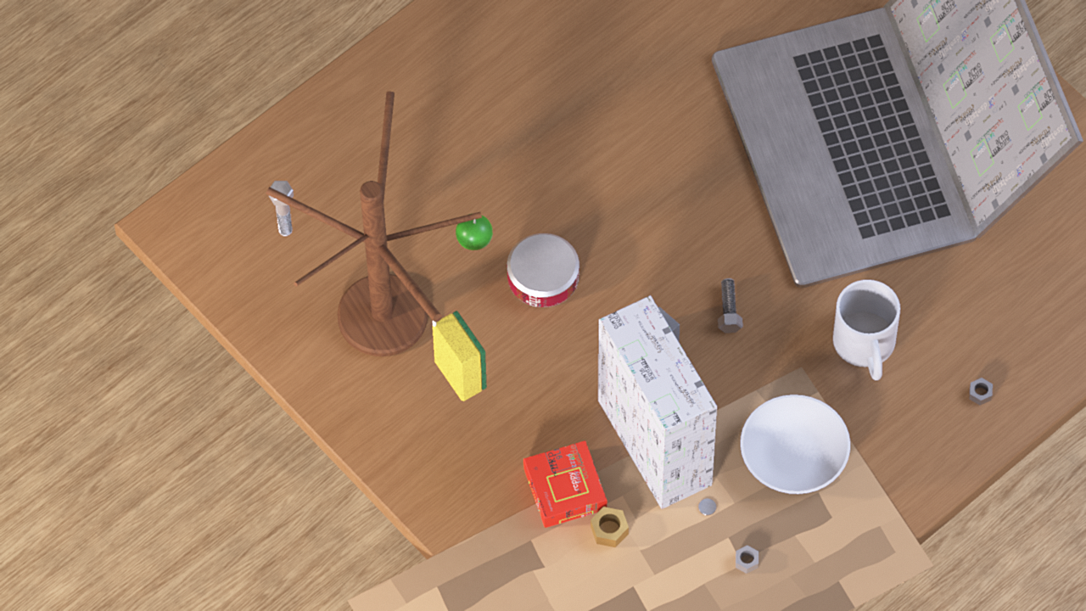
Question: Let me know the depth of the bolt near (729, 308). Measure in centimeters. Roughly is fine.
Answer: 496 cm.

Question: In this photo, does the mug near (866, 324) lie less than 1000 cm from the point the shot was taken from?
Answer: Yes.

Question: What's the distance to the nut near (748, 552) from the camera position in centimeters? Roughly is fine.
Answer: 482 cm.

Question: From this vantage point, how far off is the sponge near (460, 355) in centimeters? Roughly is fine.
Answer: 472 cm.

Question: How far does the camera sit from the spot at (274, 128) in centimeters? Roughly is fine.
Answer: 510 cm.

